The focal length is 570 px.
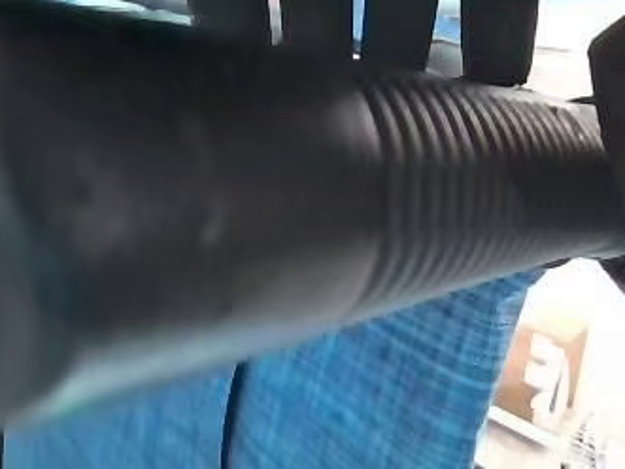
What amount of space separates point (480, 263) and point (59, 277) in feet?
0.159

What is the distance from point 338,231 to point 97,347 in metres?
0.023

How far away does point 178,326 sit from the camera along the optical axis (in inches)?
1.95

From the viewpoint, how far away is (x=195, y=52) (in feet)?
0.168

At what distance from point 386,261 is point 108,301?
1.10 inches

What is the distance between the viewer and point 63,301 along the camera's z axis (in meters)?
0.044

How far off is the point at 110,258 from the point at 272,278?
0.014m

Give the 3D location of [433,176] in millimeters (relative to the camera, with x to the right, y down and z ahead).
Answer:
(13, -7, 62)

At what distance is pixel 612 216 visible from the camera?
0.084 meters

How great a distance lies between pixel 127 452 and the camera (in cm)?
29.5

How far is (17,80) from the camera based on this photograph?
0.043 m

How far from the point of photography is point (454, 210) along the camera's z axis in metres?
0.065

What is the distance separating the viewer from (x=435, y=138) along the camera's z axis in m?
0.063

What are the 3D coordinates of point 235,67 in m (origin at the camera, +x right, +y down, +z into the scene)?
(-0.007, -0.016, 0.053)

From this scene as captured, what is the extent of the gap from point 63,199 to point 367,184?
0.027m

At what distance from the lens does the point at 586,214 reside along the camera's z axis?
0.080 meters

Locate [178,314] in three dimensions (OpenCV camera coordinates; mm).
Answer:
(-11, 6, 49)
